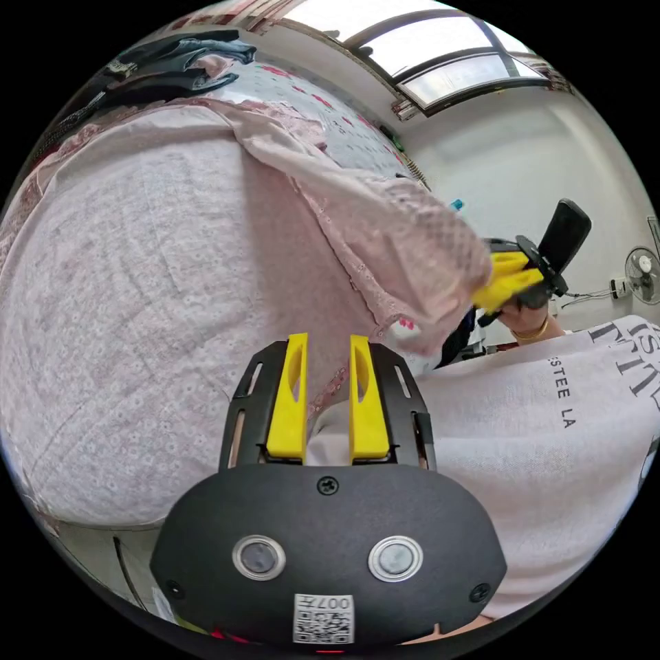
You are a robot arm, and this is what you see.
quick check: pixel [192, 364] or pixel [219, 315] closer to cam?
pixel [192, 364]
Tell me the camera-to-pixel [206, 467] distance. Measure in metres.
approx. 0.146 metres
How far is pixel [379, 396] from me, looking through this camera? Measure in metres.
approx. 0.082 metres
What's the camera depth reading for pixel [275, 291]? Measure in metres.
approx. 0.243 metres
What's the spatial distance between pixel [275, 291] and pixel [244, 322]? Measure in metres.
approx. 0.060 metres
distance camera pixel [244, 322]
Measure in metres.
approx. 0.210 metres
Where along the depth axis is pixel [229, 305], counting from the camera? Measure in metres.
approx. 0.200 metres
